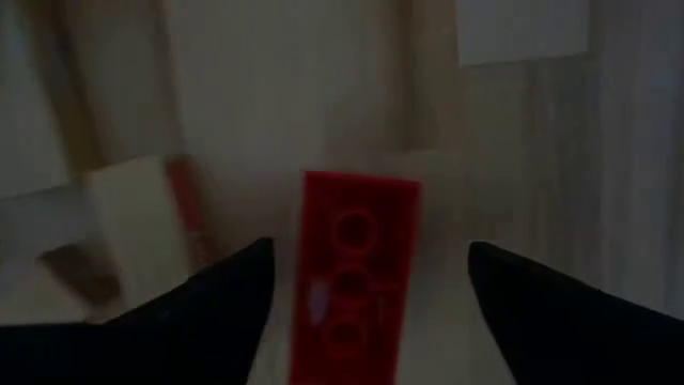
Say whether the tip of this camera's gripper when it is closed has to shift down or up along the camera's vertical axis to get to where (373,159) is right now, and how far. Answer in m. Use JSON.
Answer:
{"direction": "up", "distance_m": 0.030}

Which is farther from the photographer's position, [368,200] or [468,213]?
[468,213]

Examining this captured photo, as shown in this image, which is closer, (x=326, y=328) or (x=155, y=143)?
(x=326, y=328)

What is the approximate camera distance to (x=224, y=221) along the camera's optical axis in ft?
0.382

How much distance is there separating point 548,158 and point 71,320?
0.167 m

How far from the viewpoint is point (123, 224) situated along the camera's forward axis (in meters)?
0.107

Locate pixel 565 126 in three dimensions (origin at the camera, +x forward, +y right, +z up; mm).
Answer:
(113, 73, 22)

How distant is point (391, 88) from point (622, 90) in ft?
0.246

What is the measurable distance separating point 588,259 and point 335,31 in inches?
4.50

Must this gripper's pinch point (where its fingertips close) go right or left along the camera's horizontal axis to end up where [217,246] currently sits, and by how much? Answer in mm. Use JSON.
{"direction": "left", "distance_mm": 53}

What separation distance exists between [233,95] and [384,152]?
52 mm

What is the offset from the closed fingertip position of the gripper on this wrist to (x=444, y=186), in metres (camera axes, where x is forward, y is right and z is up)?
(0.006, 0.023, 0.021)

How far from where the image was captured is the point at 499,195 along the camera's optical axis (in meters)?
0.115

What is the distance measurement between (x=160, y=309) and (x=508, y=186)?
105 millimetres

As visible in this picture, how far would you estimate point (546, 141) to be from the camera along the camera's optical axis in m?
0.113

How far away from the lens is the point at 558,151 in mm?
114

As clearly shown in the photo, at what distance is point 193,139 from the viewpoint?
0.372 feet

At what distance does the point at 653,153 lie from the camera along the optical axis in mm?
114

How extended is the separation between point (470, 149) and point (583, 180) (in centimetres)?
4.0

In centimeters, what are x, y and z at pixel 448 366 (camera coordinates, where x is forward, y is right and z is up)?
(12.3, 3.8, -6.1)

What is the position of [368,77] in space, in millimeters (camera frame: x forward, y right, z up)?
(111, 8, 37)

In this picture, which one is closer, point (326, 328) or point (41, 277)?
point (326, 328)

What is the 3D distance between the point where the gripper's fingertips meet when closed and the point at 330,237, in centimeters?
2.3

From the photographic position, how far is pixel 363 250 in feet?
0.302

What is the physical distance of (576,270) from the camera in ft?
0.389
